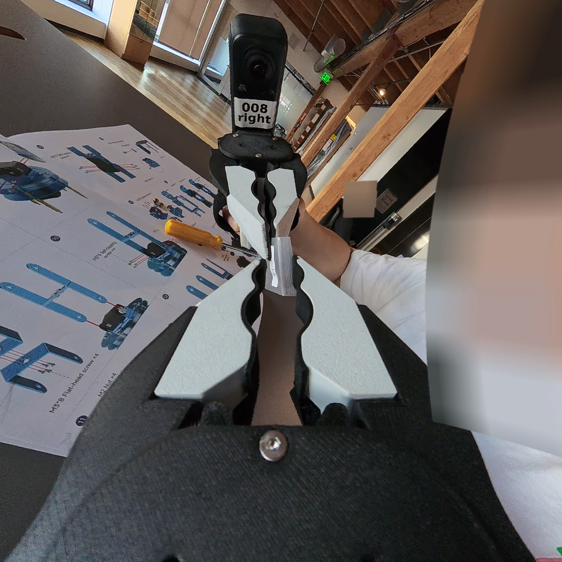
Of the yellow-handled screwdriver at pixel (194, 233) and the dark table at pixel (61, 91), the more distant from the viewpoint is the dark table.
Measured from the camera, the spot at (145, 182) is 31.2 centimetres away.
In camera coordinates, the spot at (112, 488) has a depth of 4.4 centimetres.
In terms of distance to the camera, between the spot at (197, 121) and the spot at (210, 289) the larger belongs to the spot at (197, 121).
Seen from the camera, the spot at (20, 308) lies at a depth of 14.1 centimetres.
